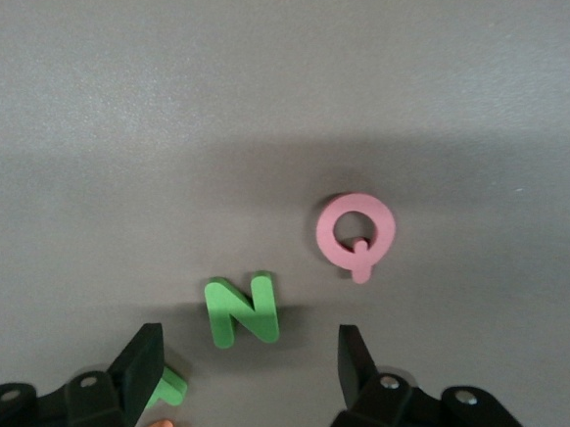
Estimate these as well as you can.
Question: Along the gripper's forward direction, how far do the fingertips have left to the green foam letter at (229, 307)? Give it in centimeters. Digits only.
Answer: 0.5

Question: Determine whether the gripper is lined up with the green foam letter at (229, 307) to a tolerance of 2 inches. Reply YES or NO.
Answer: YES.

